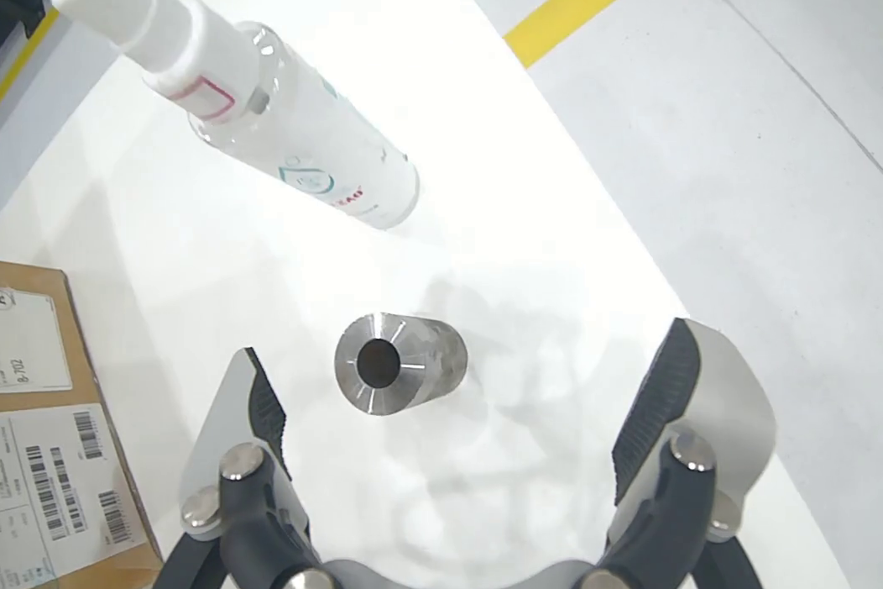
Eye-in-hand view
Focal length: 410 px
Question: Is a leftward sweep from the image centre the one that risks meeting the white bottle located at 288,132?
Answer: Yes.

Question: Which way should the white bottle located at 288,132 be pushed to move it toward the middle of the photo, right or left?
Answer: Right.

